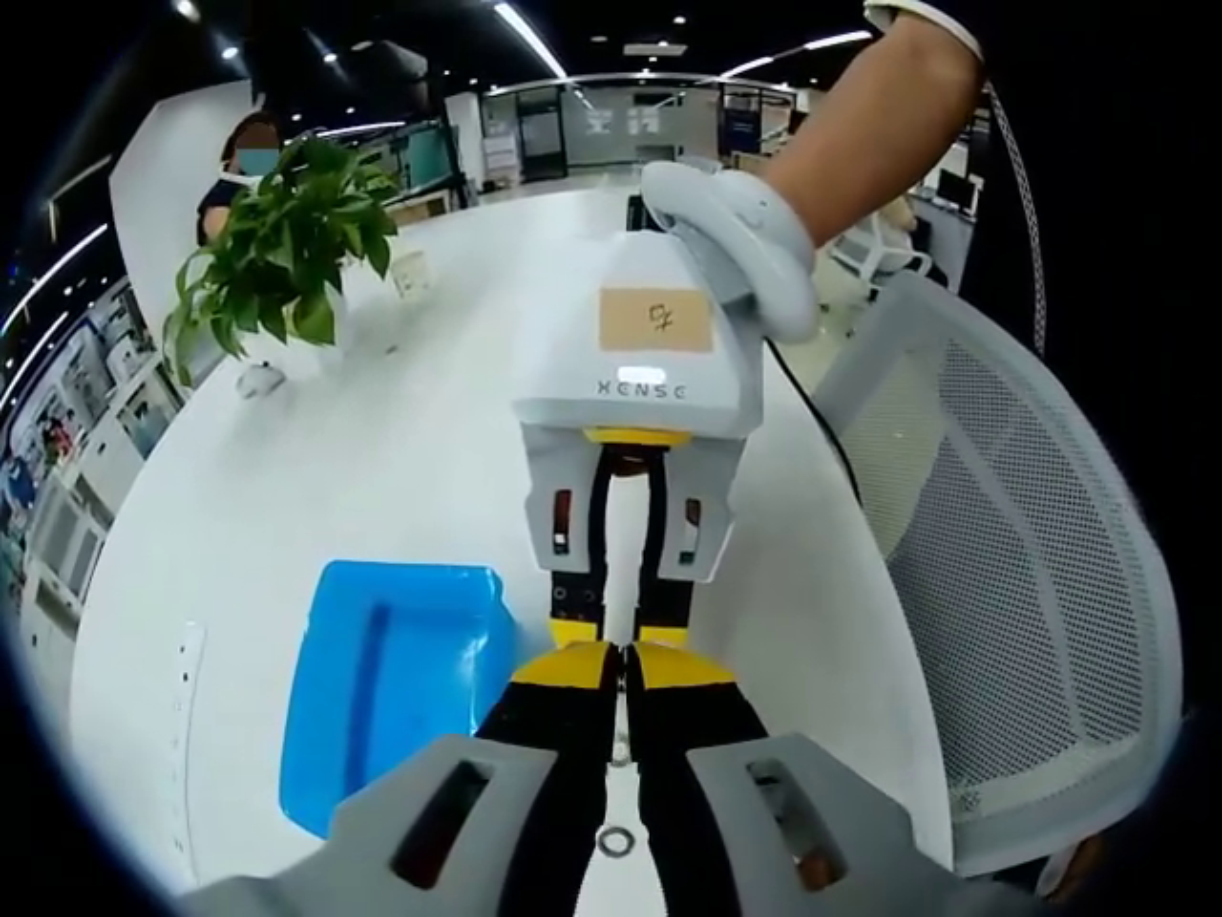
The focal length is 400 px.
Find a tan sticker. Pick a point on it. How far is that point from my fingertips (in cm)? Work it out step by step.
Where the fingertips would meet: at (630, 648), depth ≈ 11.6 cm
Tan sticker: at (638, 319), depth ≈ 8.6 cm
Forward = object depth − fingertip depth = 8.6 − 11.6 = -3.0 cm
Right of the fingertips ≈ 0.1 cm
Down from the fingertips ≈ -9.0 cm
Straight-line distance = √(forward² + right² + down²) = √((-3.0)² + 0.1² + (-9.0)²) = 9.5 cm
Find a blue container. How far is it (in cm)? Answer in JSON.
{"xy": [405, 660], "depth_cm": 20.3}
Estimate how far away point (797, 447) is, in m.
0.32
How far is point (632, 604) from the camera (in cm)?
23.3
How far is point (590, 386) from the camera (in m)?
0.09
